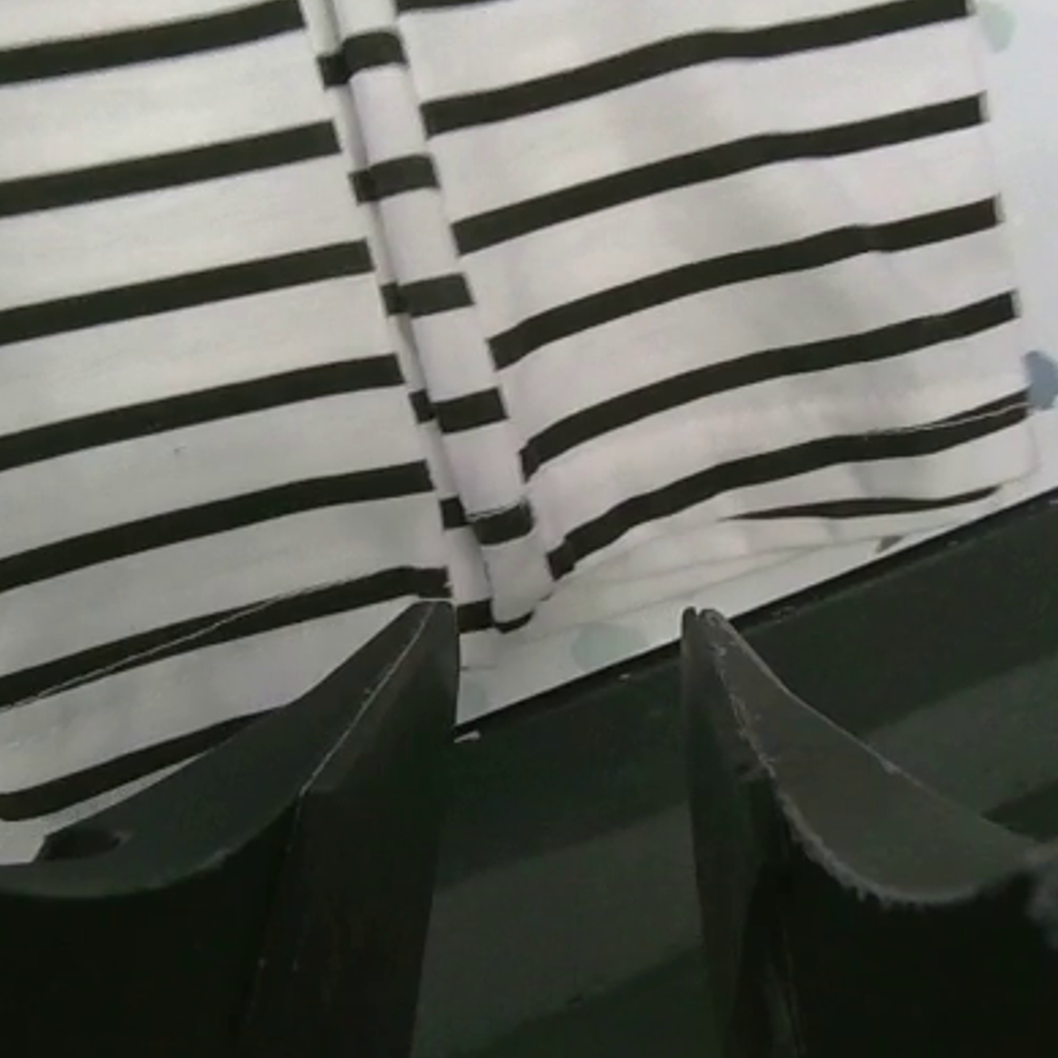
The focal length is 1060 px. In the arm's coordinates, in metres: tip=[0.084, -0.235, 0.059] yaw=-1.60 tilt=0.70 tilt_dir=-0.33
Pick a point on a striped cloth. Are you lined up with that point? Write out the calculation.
Striped cloth: pixel (314, 216)
Going straight down, the gripper lands at: (510, 544)
Offset right in the image ≈ -0.033 m
Offset up in the image ≈ 0.058 m
Image right, in the arm's axes = (cos(yaw), sin(yaw)) = (cos(-1.60), sin(-1.60)) = (-0.029, -1.000)
Image up, in the arm's axes = (-sin(yaw), cos(yaw)) = (1.000, -0.029)
Move = offset right * image right + offset up * image up = -0.033 * (-0.029, -1.000) + 0.058 * (1.000, -0.029) = (0.059, 0.031) m
New position = tip + move = (0.084, -0.235) + (0.059, 0.031) = (0.143, -0.204) m
Length of the move = sqrt(0.059^2 + 0.031^2) = 0.067 m
Lined up (within 0.02 m)? 0.067 >= 0.02, so no
